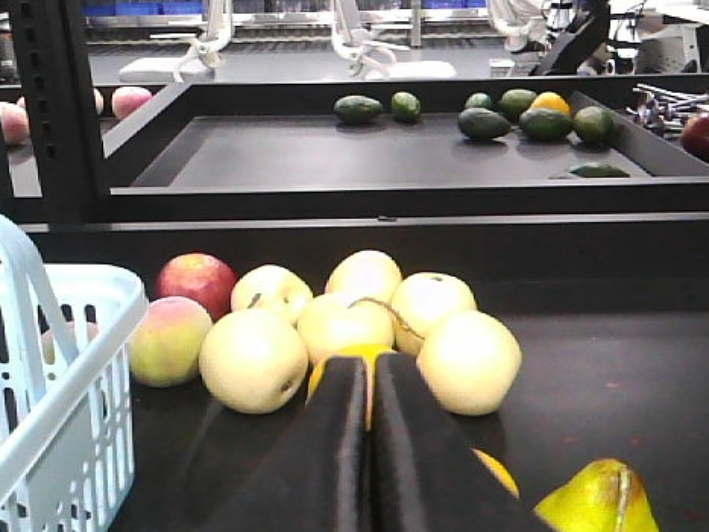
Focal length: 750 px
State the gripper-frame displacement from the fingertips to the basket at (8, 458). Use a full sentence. Along the gripper's own axes, the basket at (8, 458) is offset from the fingertips by 151 mm to the left, 140 mm down and 168 mm forward.
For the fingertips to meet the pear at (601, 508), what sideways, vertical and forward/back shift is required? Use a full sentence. The gripper-frame move from the fingertips to the pear at (601, 508) is 128 mm to the right, 213 mm down and 216 mm forward.
